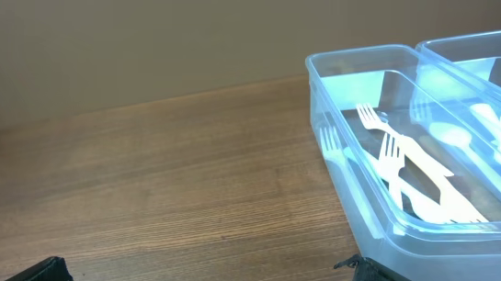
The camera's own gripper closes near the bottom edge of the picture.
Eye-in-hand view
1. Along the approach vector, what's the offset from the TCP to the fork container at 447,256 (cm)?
approx. 6.7 cm
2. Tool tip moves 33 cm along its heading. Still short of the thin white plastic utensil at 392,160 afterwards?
nope
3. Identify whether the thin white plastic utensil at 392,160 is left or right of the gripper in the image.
right
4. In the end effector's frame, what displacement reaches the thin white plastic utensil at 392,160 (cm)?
21.9 cm to the right, 8.0 cm down and 25.6 cm forward
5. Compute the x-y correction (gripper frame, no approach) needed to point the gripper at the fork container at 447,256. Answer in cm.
14.4 cm to the right and 5.7 cm down
